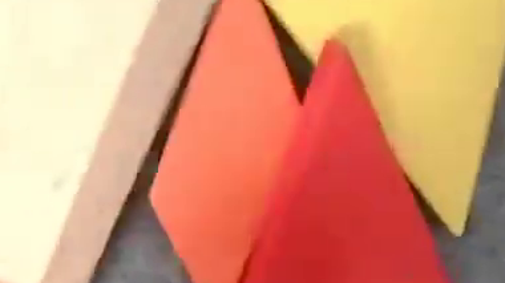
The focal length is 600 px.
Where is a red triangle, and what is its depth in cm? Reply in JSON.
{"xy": [338, 250], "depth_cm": 12.6}
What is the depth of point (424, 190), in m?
0.124
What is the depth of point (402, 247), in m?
0.126
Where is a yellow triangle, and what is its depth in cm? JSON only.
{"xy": [417, 37], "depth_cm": 11.4}
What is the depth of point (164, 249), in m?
0.136
